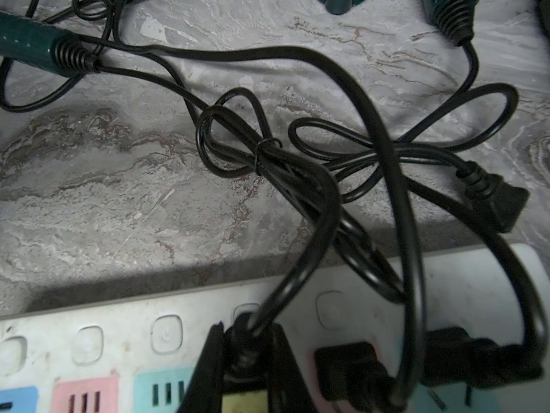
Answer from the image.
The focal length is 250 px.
[INFO] farther one between the spot at pixel (198, 195) and the spot at pixel (521, 52): The spot at pixel (521, 52).
[INFO] the spot at pixel (226, 397) depth estimate: 6.3 cm.
[INFO] the spot at pixel (527, 23)–the spot at pixel (226, 397) distance: 31.7 cm.
[INFO] the spot at pixel (459, 163) depth: 15.5 cm.
[INFO] depth of the spot at pixel (527, 23): 21.8 cm.
[INFO] nearer of the spot at pixel (246, 117) and the spot at pixel (225, 377): The spot at pixel (225, 377).
[INFO] range the spot at pixel (521, 52) to the spot at pixel (459, 163): 13.3 cm.
